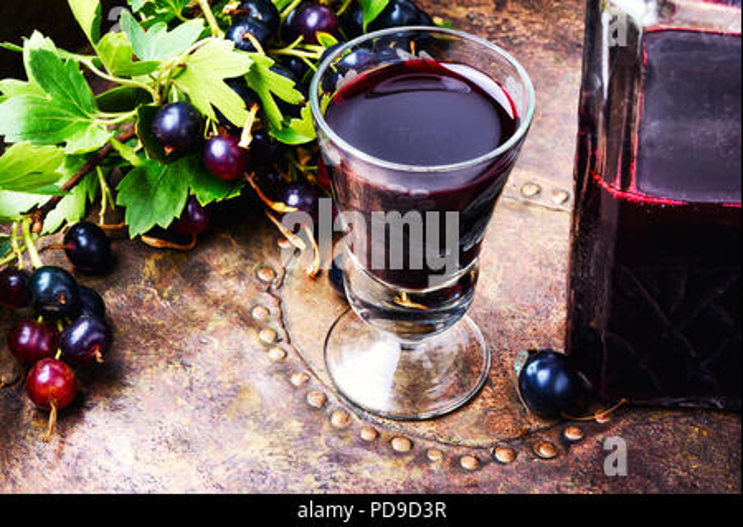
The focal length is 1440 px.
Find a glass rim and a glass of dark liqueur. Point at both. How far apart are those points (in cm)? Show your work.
Glass rim: pixel (423, 167), depth: about 31.0 cm
Glass of dark liqueur: pixel (416, 207), depth: about 32.2 cm
Gap in the image plane: about 0.8 cm
Depth gap = 32.2 - 31.0 = 1.2 cm
Distance = sqrt(gap in the image plane^2 + depth gap^2) = sqrt(0.8^2 + 1.2^2) = 1.4 cm
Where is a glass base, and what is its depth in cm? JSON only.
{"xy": [406, 369], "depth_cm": 37.6}
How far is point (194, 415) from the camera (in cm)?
35.4
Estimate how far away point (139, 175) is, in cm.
37.5
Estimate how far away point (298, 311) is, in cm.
38.1
